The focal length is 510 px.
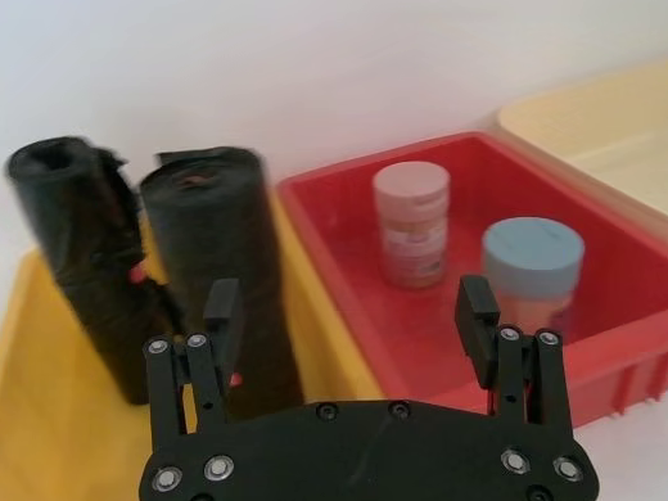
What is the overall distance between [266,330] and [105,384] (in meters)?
0.174

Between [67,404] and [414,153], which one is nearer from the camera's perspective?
[67,404]

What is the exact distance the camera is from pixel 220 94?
0.357m

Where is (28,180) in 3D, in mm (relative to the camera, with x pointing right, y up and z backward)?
(-136, 31, -224)

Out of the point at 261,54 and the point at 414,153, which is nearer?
the point at 261,54

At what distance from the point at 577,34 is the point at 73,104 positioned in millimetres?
448

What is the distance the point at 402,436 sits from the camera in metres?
0.121

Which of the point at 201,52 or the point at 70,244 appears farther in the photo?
the point at 201,52

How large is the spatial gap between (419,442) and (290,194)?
0.280 metres

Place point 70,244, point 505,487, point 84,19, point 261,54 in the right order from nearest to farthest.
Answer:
point 505,487
point 70,244
point 84,19
point 261,54

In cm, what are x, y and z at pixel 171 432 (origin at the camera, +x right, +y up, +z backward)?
(-4.4, -5.0, -13.8)

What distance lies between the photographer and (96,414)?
0.316m

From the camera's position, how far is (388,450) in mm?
118

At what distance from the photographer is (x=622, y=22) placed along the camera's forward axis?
0.500 m

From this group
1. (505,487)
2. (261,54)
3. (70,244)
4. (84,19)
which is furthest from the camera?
(261,54)

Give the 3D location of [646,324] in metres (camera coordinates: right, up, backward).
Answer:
(0.151, -0.036, -0.241)

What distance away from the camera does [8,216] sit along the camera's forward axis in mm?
327

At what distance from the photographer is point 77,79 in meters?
0.313

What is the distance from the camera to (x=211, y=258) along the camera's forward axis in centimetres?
19.2

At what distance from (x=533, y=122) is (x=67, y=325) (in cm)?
44.3

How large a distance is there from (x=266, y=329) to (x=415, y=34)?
293mm

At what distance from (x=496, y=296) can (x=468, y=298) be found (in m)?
0.117

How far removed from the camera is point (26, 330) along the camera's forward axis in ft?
0.965
